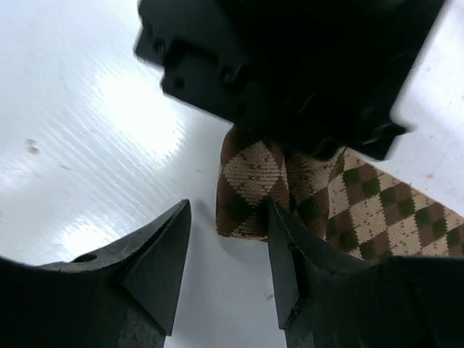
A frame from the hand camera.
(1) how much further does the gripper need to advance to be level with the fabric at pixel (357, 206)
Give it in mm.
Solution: 19 mm
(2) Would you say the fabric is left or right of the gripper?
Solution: right
